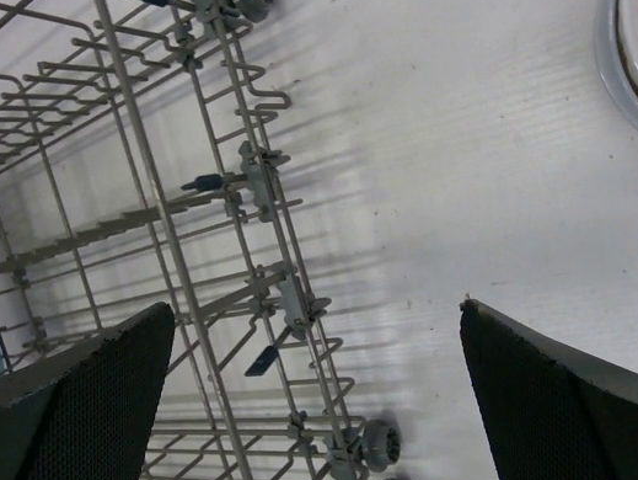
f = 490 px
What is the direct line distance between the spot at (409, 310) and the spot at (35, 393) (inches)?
Straight line: 10.8 inches.
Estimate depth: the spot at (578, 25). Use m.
I'd say 0.258 meters.
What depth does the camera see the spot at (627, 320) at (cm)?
The depth is 26.9 centimeters.
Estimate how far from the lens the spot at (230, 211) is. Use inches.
Close to 13.4 inches.
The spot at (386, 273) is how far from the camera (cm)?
The camera is 33.6 centimeters from the spot at (386, 273).
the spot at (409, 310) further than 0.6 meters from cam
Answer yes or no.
no
